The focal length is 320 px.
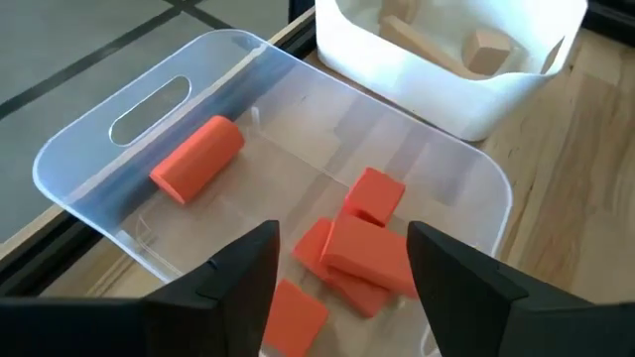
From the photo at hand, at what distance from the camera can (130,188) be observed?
202mm

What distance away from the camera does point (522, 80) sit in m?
0.21

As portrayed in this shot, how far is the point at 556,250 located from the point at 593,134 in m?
0.14

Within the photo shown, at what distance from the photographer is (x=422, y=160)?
0.26 meters

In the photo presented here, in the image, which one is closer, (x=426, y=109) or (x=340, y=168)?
(x=340, y=168)

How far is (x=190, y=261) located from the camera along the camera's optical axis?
0.20m

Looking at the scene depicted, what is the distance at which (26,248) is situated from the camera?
180 mm

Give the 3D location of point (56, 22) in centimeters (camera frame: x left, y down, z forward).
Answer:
(128.3, -77.6, 154.9)

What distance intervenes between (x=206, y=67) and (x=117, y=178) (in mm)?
86

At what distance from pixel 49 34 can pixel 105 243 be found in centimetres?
188.0

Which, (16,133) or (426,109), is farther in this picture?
(16,133)

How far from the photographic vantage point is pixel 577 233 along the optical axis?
0.23 metres

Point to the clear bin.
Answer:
(149, 110)

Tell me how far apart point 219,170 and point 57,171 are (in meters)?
0.10

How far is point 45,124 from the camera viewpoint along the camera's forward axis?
1.23m

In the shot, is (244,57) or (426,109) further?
(426,109)

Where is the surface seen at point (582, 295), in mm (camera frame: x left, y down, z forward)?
(-175, 75, 211)

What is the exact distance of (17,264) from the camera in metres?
0.18
